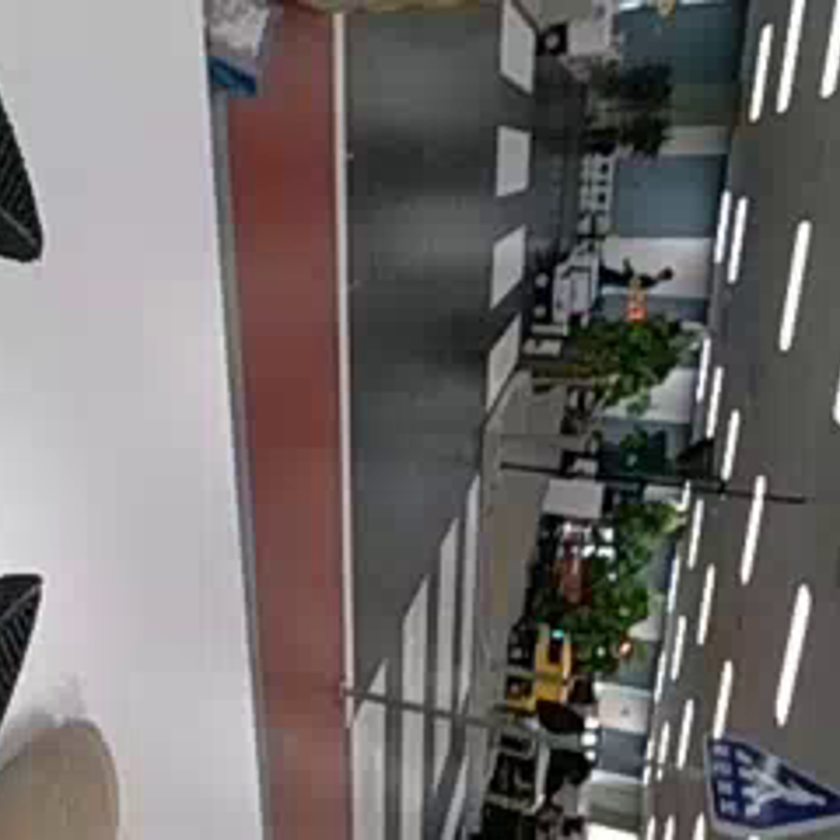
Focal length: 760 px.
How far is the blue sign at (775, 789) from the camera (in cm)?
270.6
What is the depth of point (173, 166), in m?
0.42
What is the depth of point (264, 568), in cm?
275.2
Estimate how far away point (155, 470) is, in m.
0.44
